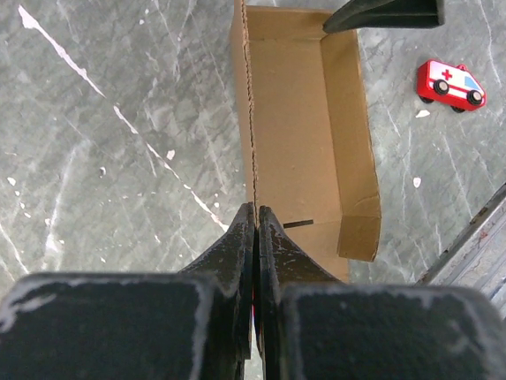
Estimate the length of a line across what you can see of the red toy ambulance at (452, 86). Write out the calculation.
True size ≈ 7.1 cm
Edges: (417, 80), (484, 93)
Size in pixels = √((484 - 417)² + (93 - 80)²) = 68 px
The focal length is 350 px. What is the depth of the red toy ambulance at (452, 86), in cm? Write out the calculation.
Distance = focal length · true size / size in pixels = 350 · 7.1 / 68 = 36.5 cm
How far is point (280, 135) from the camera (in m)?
0.320
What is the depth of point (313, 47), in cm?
32.9
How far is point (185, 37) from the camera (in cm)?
31.4
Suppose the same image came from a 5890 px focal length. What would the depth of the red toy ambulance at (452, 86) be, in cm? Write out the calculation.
Distance = focal length · true size / size in pixels = 5890 · 7.1 / 68 = 615.0 cm
